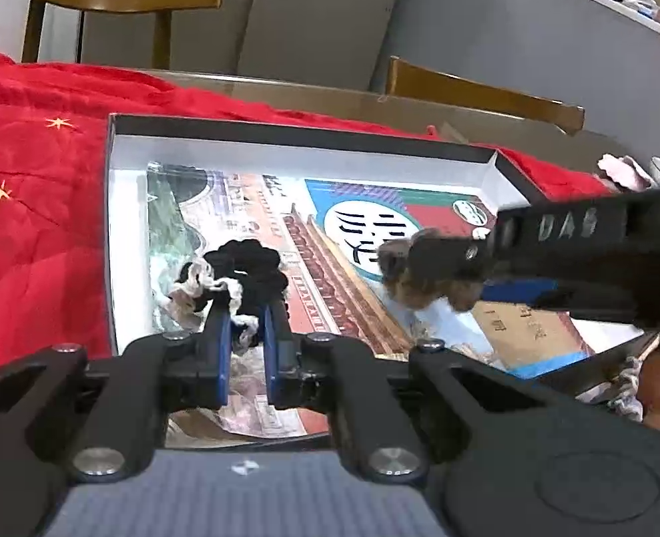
> Find the real distance, not the image one, between the black-and-cream scrunchie located at <229, 278> and the spot at <368, 207>. (in metres) Round it. Return JSON.
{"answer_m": 0.21}
> distance from camera to the spot at <206, 220> (metres)? Round it. Return JSON.
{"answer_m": 0.28}
> How far away from the viewer does the black-and-cream scrunchie located at <229, 278> sit (metres)? Round it. Return JSON.
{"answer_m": 0.15}
